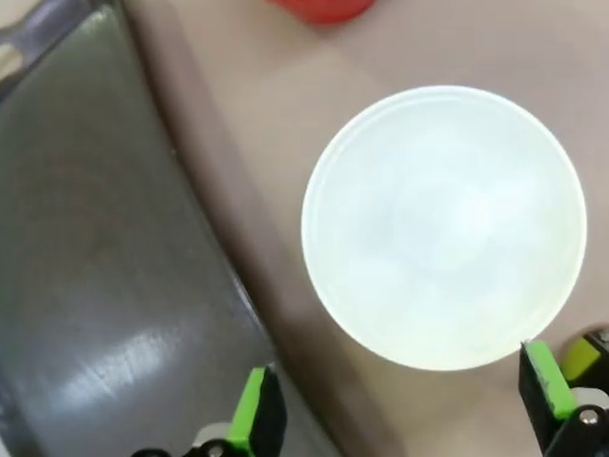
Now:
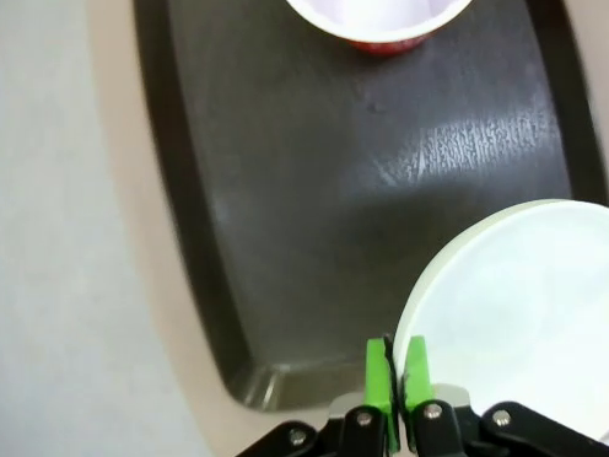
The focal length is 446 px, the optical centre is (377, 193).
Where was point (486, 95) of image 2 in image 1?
[162, 297]
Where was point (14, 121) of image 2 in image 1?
out of view
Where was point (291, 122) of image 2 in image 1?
[38, 346]
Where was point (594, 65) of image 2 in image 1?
[281, 220]
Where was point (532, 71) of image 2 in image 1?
[200, 256]
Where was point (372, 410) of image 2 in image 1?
on the gripper
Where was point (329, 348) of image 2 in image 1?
out of view
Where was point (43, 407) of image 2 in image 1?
out of view
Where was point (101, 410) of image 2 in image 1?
out of view
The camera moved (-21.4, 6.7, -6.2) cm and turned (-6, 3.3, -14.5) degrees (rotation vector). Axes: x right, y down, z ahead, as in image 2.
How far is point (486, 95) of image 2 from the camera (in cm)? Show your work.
Same point in image 1: (162, 297)
Lens distortion: too large to triangulate
Depth ≈ 28.4 cm
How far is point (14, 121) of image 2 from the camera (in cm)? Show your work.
Same point in image 1: out of view, so can't triangulate
Depth ≈ 31.0 cm
